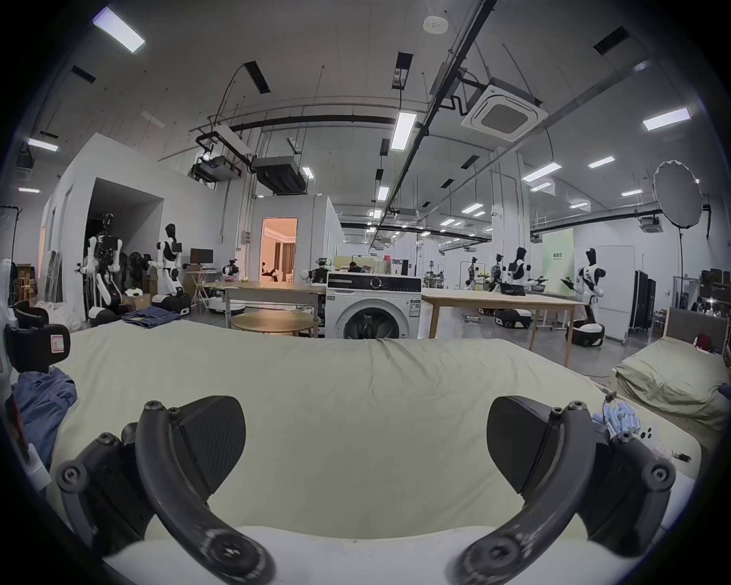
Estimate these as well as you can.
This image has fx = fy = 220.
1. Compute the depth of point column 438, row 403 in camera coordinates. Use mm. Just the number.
425
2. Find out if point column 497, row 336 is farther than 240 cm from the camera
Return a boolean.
True
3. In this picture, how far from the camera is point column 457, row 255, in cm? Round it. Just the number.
753
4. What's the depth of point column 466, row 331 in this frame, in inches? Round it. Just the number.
135
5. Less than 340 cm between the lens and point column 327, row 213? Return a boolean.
False
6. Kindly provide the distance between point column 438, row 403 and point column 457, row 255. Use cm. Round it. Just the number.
799
